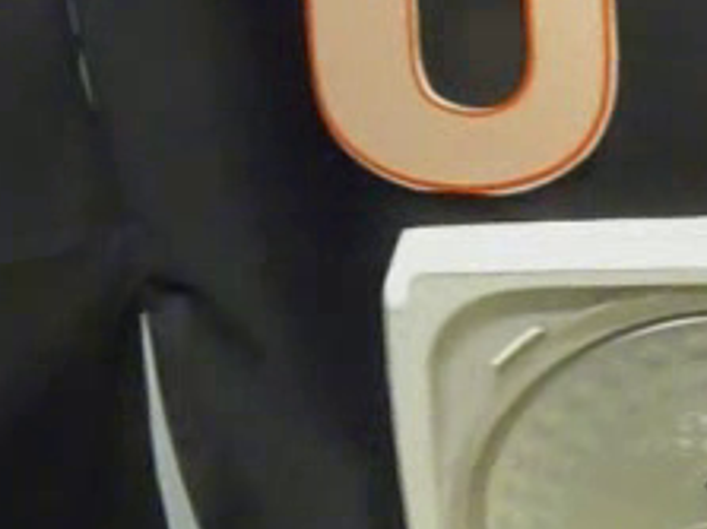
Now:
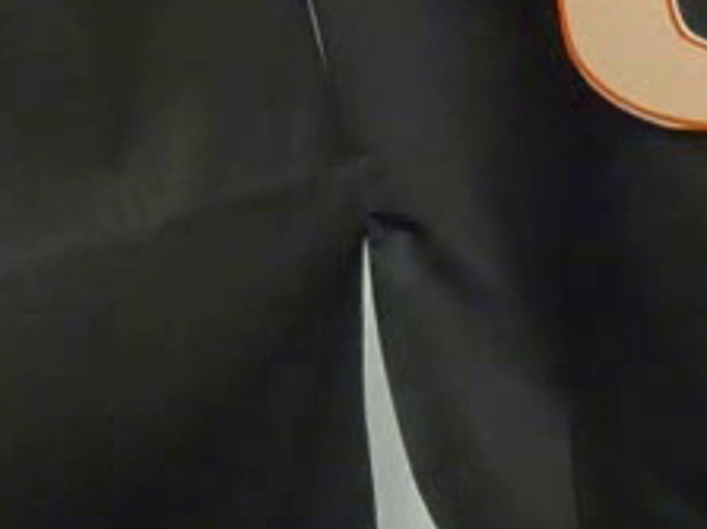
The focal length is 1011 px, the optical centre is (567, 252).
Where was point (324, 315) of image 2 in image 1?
[101, 376]
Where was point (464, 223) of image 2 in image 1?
[239, 284]
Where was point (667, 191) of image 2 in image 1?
hidden
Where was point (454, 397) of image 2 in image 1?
[236, 453]
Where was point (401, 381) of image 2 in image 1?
[184, 438]
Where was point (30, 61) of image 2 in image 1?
out of view
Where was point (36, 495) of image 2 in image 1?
out of view
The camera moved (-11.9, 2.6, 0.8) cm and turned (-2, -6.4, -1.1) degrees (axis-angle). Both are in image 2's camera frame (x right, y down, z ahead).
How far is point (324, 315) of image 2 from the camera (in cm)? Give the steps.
Match in image 1: (101, 376)
Lens distortion: too large to triangulate
Depth by eye ≈ 93.4 cm
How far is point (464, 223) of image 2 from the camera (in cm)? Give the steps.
Match in image 1: (239, 284)
Lens distortion: too large to triangulate
Depth by eye ≈ 98.6 cm
